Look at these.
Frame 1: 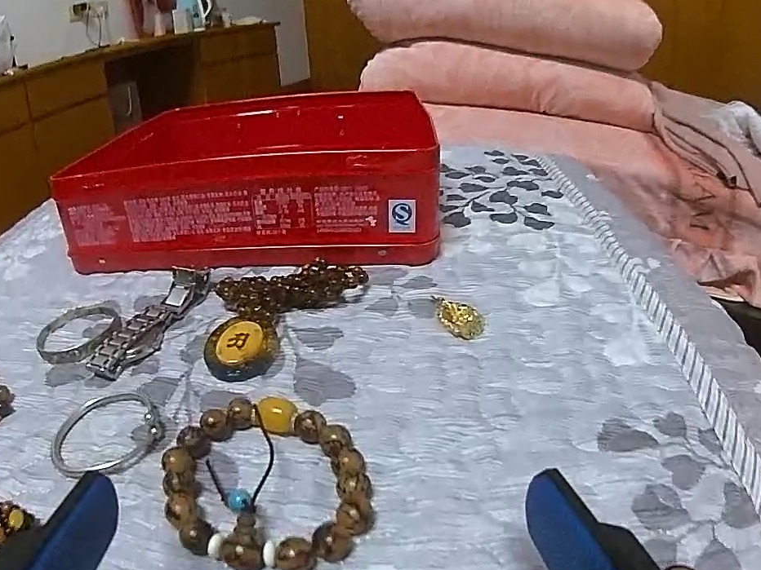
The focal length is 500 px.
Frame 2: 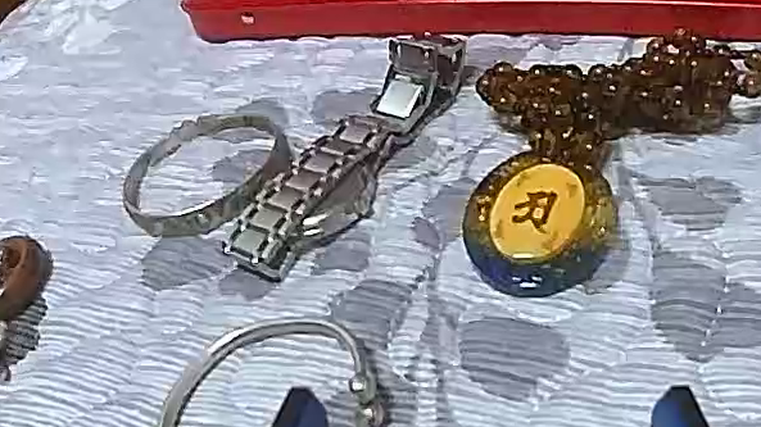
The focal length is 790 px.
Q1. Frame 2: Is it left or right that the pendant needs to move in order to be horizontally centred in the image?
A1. left

